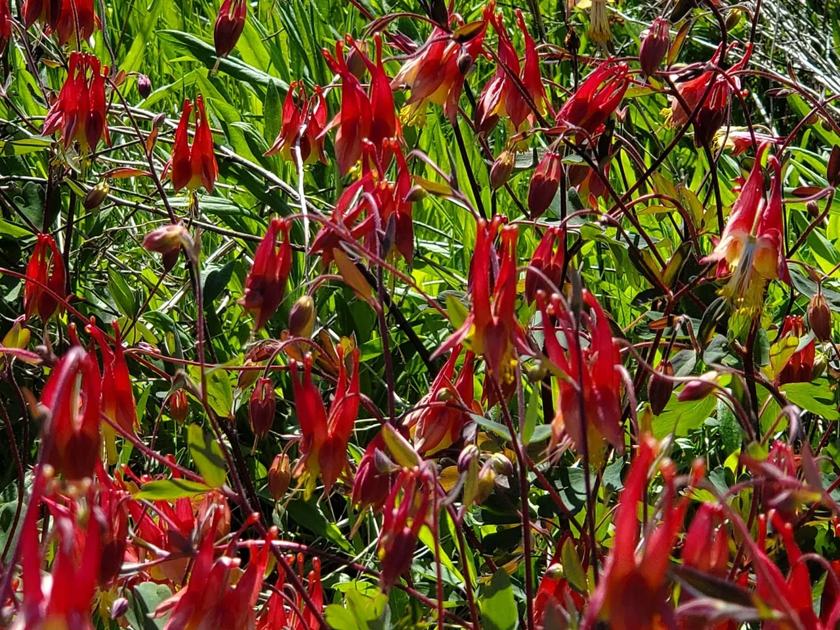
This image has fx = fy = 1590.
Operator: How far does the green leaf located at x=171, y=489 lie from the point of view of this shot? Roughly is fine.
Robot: 14 inches.
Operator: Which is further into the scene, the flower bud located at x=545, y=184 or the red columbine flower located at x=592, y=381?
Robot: The flower bud.
